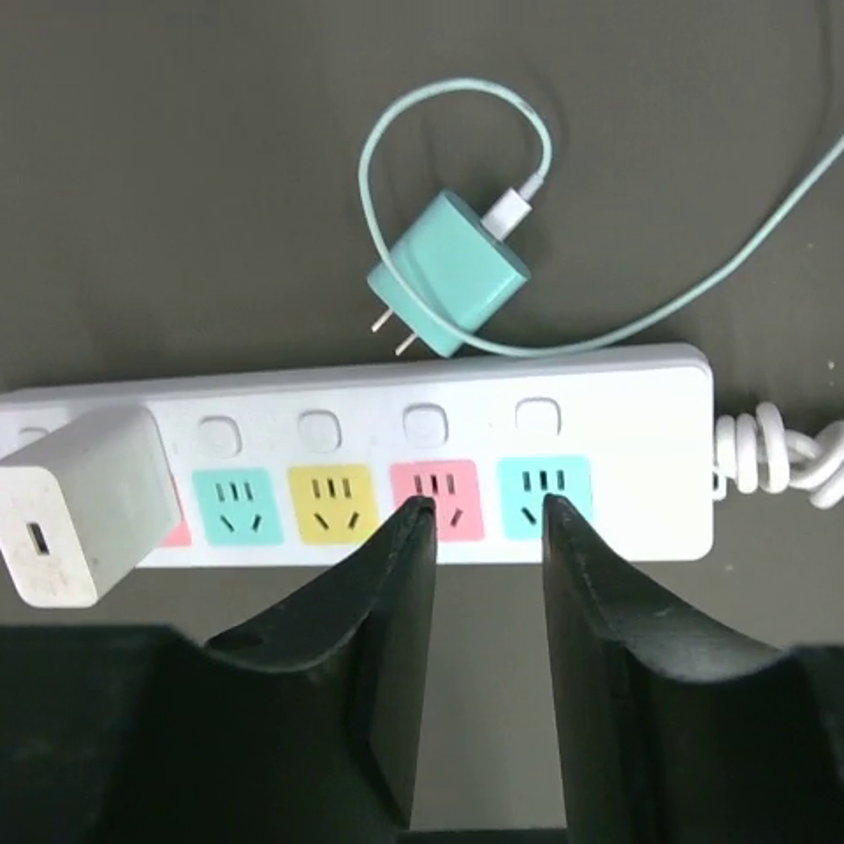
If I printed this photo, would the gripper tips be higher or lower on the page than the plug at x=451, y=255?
Lower
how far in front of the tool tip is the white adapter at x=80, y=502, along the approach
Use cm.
~4.5 centimetres
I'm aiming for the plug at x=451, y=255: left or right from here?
Left
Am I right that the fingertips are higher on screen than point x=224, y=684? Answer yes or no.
Yes
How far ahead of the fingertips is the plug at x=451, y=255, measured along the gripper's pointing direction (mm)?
~115 millimetres
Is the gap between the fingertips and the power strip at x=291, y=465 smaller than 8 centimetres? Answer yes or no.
No
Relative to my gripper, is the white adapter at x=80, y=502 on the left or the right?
Left
